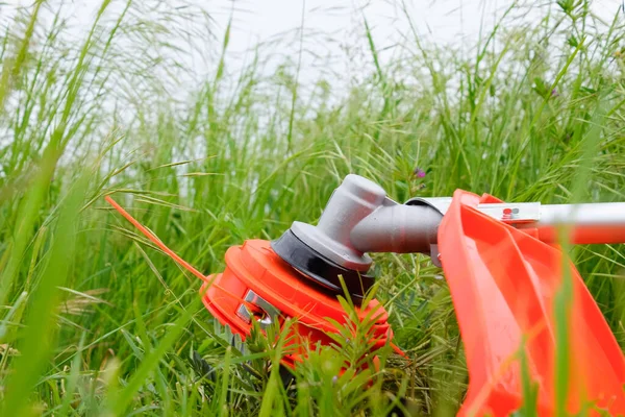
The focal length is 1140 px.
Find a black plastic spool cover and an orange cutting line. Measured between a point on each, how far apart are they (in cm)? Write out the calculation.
Black plastic spool cover: at (321, 268), depth ≈ 69.5 cm
Orange cutting line: at (169, 250), depth ≈ 72.9 cm
Difference across the image ≈ 9.7 cm
Depth difference = 72.9 − 69.5 = 3.4 cm
Distance = √(difference across the image² + depth difference²) = √(9.7² + 3.4²) = 10.3 cm
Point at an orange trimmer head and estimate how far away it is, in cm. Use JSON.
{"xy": [280, 300], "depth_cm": 67.9}
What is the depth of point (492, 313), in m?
0.564
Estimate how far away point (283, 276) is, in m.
0.691
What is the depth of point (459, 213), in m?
0.615
